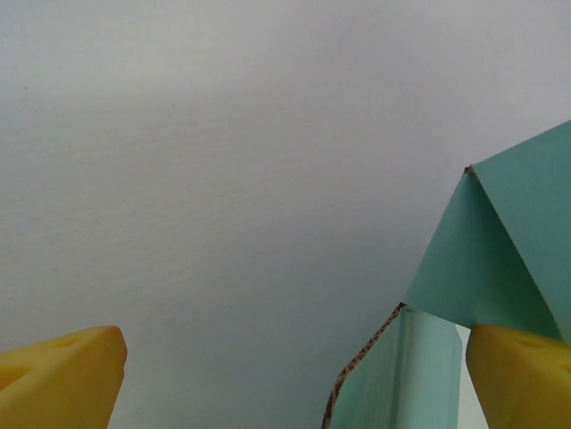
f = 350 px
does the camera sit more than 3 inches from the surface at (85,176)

Yes.

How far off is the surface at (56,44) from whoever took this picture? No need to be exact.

0.14 metres.

